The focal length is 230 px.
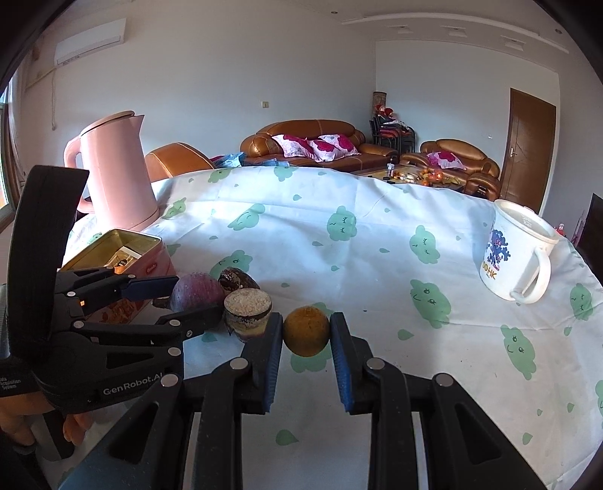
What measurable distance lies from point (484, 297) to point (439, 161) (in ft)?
10.55

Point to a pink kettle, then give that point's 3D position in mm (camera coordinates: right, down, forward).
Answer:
(117, 173), at (-322, -148, 281)

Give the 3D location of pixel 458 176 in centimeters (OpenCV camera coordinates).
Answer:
(191.9, -102.8, 228.2)

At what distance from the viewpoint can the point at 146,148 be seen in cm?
175.1

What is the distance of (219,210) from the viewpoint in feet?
1.22

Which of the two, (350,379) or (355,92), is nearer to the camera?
(350,379)

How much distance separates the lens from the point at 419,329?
0.580ft

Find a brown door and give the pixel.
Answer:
(531, 151)

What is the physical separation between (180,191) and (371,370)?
47.3 centimetres

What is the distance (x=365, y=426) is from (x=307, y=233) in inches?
9.44

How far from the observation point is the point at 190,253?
0.922ft

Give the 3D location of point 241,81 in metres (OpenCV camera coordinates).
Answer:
(-0.737, -2.101, 2.056)

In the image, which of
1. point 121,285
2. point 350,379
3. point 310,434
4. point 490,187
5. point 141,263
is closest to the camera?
point 350,379

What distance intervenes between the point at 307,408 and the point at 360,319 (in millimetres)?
90

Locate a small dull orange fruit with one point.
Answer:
[306,331]

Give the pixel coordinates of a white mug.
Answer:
(516,249)

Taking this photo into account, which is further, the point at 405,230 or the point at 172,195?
the point at 172,195

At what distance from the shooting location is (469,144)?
2.59 m

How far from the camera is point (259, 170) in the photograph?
1.277ft

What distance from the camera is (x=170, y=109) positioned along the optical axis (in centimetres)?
172.2

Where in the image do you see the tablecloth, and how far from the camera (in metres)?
(377, 264), 0.255 metres

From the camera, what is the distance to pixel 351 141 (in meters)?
3.04
